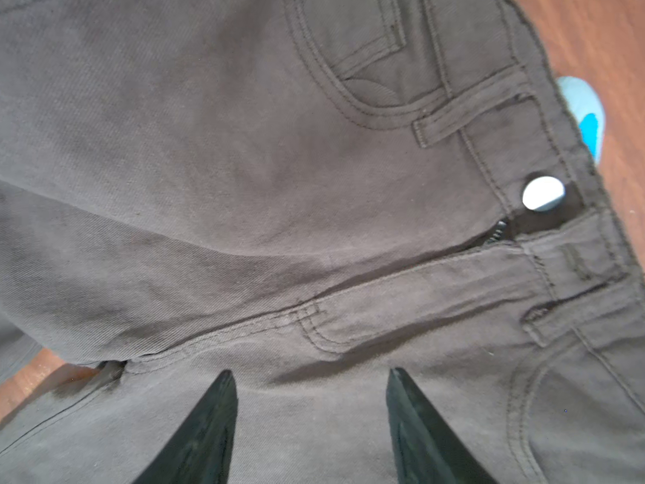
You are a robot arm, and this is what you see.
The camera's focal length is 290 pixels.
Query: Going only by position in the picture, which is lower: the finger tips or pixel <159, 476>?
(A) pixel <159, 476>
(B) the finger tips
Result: A
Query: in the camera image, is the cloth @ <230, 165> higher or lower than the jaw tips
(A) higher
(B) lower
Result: A
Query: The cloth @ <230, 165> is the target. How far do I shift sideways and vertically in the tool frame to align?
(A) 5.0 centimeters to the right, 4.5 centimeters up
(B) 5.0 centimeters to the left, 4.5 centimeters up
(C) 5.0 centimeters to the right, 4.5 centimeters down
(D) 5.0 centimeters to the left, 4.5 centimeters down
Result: B
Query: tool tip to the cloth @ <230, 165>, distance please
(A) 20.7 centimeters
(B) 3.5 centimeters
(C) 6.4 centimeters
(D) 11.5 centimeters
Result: D
